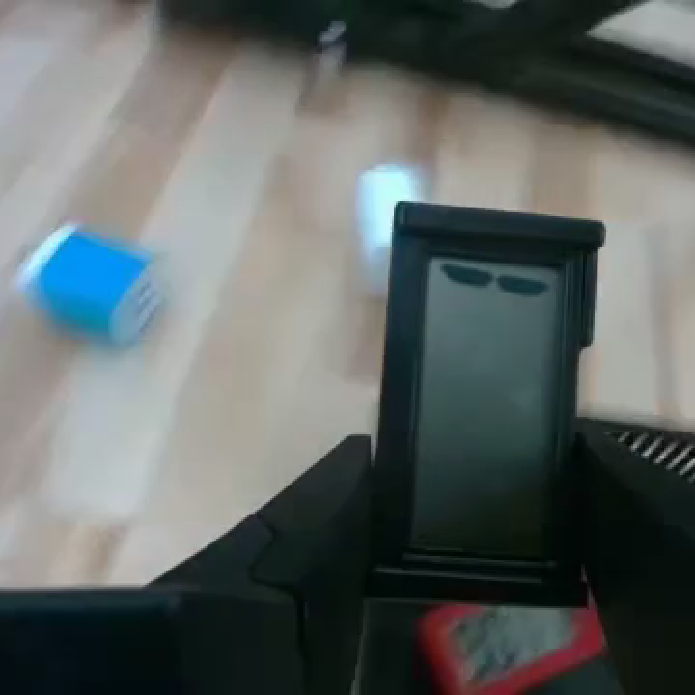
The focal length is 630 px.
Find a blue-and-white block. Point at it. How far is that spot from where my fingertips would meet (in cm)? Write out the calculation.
Where the fingertips would meet: pixel (479, 463), depth: about 11.0 cm
Blue-and-white block: pixel (83, 277), depth: about 25.0 cm
Ahead = object depth - fingertip depth = 25.0 - 11.0 = 14.0 cm
Right of the fingertips: about -14.6 cm
Down from the fingertips: about -5.0 cm
Total distance = sqrt(ahead^2 + right^2 + down^2) = sqrt(14.0^2 + (-14.6)^2 + (-5.0)^2) = 20.8 cm
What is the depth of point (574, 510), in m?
0.10
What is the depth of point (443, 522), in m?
0.10
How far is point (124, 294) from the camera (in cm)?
25.4
